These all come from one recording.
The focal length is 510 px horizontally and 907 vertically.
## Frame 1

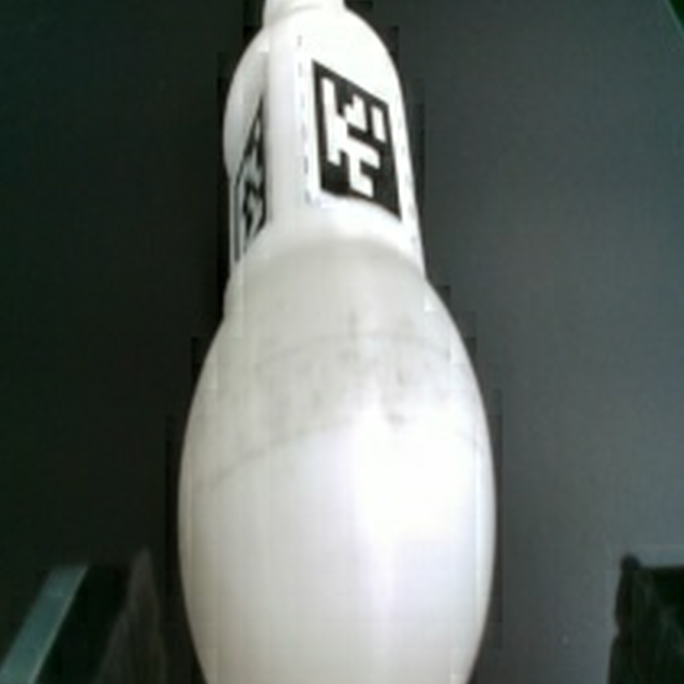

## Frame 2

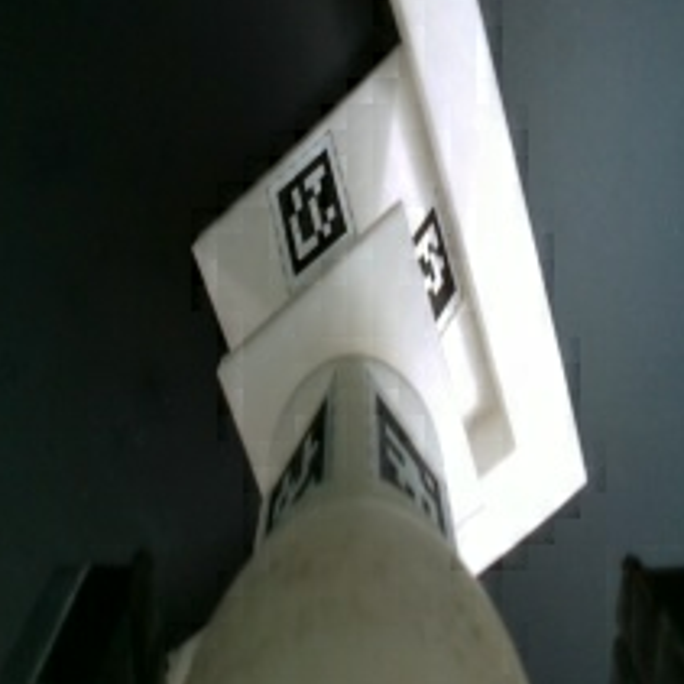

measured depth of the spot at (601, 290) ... 200mm
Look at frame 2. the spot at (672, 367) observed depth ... 206mm
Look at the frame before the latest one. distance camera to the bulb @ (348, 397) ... 77mm
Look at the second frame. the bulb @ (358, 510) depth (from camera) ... 79mm
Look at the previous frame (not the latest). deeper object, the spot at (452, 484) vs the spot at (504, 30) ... The spot at (504, 30)
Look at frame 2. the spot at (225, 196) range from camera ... 191mm
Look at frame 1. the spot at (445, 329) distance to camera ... 90mm
